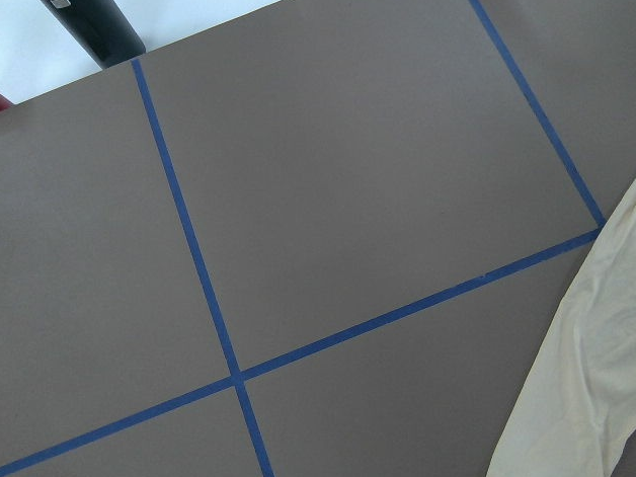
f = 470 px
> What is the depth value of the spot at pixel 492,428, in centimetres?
About 44.1 centimetres.
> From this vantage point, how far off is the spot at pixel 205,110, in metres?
0.550 metres or so.
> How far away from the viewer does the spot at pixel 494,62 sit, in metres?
Its depth is about 0.530 metres.
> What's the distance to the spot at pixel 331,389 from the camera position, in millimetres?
Roughly 463 millimetres from the viewpoint.
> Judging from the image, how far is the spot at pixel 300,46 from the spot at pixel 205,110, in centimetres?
Estimated: 13.6 centimetres.
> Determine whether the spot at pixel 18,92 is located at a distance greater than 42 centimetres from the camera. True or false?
True.
